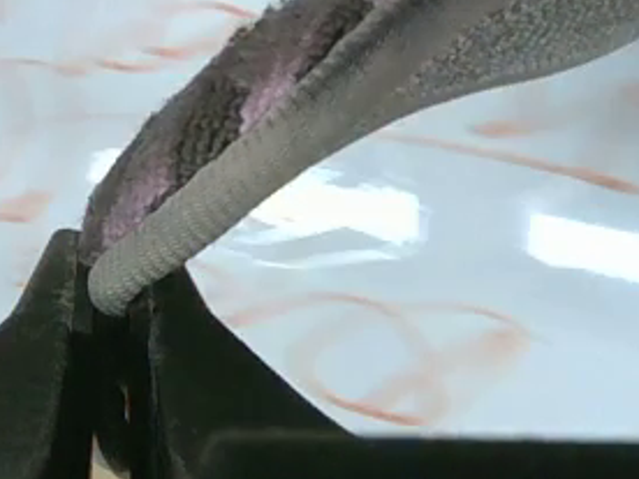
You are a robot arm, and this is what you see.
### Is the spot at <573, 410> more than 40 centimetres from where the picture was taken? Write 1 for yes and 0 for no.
0

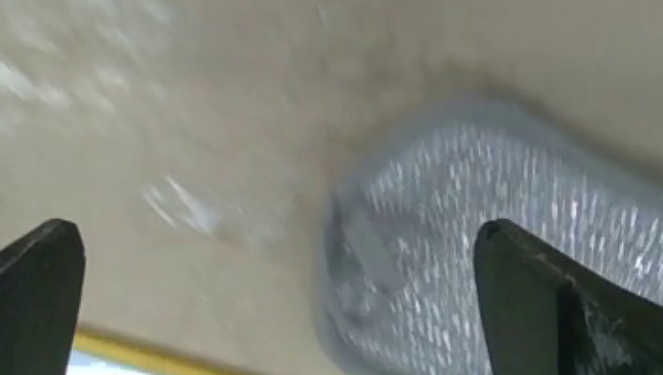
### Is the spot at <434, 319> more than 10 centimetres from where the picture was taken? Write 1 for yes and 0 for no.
1

